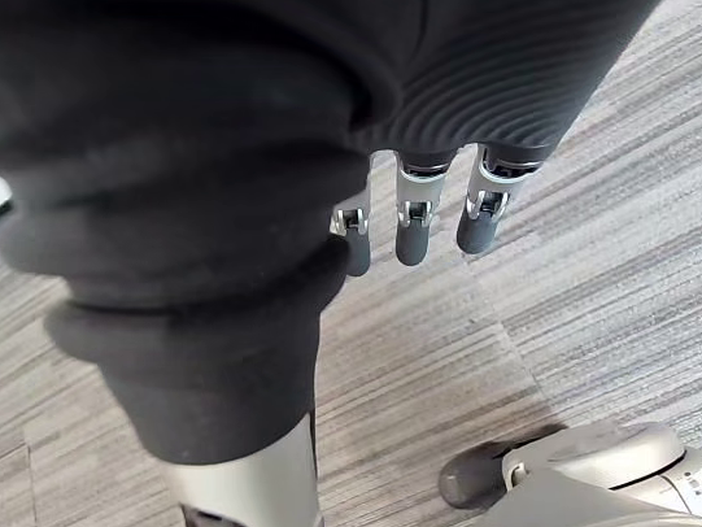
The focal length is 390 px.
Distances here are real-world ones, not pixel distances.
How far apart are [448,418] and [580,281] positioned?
223mm

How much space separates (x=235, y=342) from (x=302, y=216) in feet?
0.071

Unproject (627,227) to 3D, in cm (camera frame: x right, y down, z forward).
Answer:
(31.8, -4.1, 45.0)

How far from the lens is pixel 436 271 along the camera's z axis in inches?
20.10

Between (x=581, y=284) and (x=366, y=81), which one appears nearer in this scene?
(x=366, y=81)

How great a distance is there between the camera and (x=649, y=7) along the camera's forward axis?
61mm

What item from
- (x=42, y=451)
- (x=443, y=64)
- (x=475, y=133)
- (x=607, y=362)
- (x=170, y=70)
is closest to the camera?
(x=170, y=70)

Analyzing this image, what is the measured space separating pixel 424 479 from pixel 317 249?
1.559 feet

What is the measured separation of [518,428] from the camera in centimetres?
43.6

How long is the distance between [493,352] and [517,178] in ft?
1.223

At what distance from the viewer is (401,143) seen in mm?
90

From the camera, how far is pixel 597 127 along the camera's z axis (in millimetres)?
489

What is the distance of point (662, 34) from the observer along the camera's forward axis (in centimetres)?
48.9

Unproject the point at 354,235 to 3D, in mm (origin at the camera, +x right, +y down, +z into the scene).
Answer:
(2, -11, 159)

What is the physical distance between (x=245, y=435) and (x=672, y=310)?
50.7 cm

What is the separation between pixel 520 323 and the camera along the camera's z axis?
46.2cm

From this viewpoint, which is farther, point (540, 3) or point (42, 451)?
point (42, 451)

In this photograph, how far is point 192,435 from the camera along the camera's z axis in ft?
0.209

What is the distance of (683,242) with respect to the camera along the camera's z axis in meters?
0.429

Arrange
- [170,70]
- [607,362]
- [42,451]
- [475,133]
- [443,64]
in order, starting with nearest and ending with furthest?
[170,70], [443,64], [475,133], [607,362], [42,451]

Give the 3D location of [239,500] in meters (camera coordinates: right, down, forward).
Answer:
(-0.020, 0.043, 0.070)

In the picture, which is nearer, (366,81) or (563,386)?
(366,81)

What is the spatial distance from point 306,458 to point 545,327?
44.4cm
